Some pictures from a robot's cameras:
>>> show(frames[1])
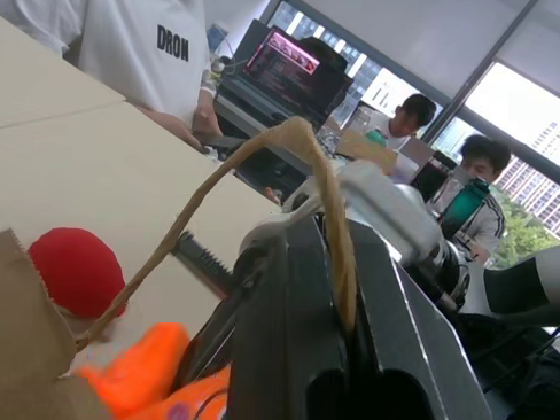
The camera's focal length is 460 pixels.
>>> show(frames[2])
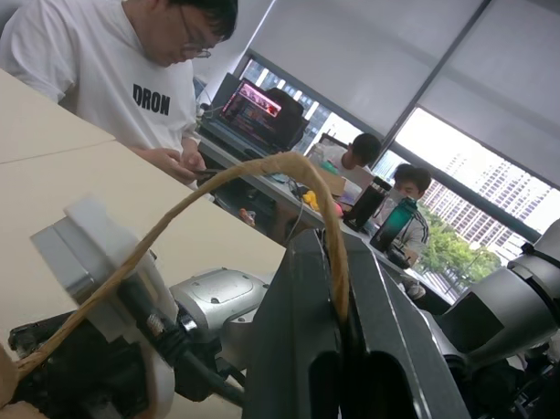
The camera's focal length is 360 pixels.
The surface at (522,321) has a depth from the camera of 11 inches.
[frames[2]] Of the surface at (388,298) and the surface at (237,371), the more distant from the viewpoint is the surface at (237,371).
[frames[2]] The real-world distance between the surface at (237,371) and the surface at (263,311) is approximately 7 inches.
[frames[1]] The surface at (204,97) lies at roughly 46 inches from the camera.
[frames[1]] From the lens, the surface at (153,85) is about 40 inches away.
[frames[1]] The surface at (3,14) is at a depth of 33 inches.
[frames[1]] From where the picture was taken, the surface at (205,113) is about 46 inches away.
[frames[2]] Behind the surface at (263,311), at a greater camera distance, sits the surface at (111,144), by 24 inches.
